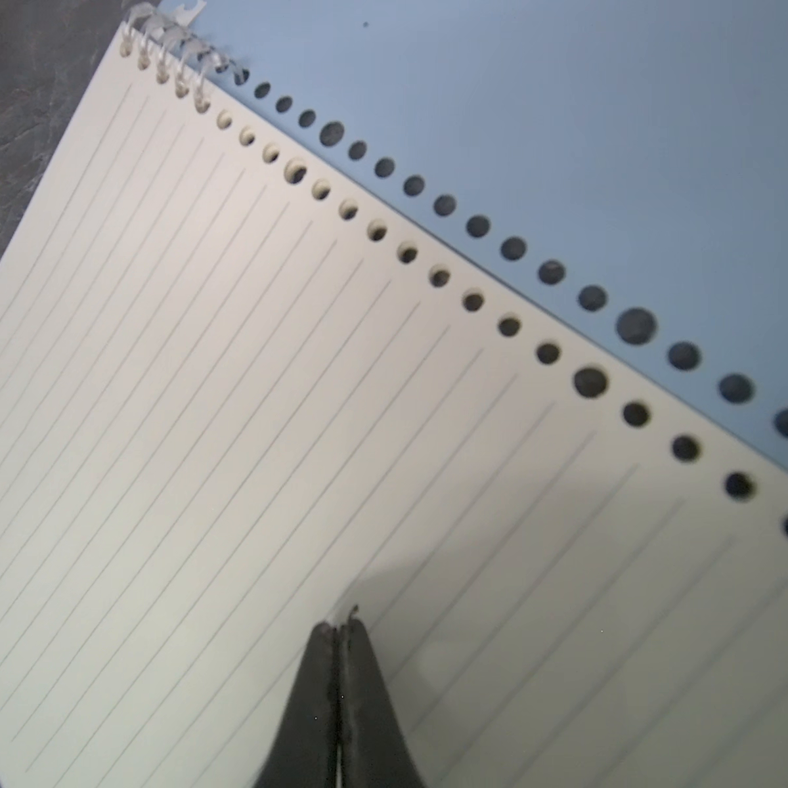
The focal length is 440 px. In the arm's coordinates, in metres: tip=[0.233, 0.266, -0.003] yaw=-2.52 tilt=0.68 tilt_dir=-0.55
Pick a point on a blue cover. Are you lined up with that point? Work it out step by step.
Blue cover: pixel (737, 157)
Where the gripper would land if lowered straight down: (343, 643)
Gap right in the image: about 0.078 m
Gap up in the image: about 0.088 m
Image right, in the arm's axes = (cos(yaw), sin(yaw)) = (cos(-2.52), sin(-2.52)) = (-0.813, -0.582)
Image up, in the arm's axes = (-sin(yaw), cos(yaw)) = (0.582, -0.813)
Move = gap right * image right + gap up * image up = 0.078 * (-0.813, -0.582) + 0.088 * (0.582, -0.813) = (-0.012, -0.117) m
Target = tip + move = (0.233, 0.266) + (-0.012, -0.117) = (0.221, 0.149) m
Length of the move = sqrt((-0.012)^2 + (-0.117)^2) = 0.118 m
Lined up (within 0.02 m)? 0.118 >= 0.02, so no
